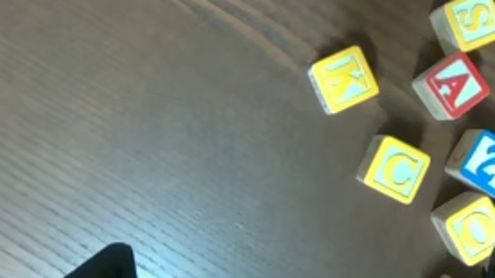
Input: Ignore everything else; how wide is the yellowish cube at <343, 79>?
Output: Probably around 33mm.
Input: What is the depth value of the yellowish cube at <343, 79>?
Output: Roughly 329mm from the viewpoint.
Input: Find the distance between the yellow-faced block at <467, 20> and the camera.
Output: Around 338mm.
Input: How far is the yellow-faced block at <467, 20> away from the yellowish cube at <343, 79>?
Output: About 80mm.
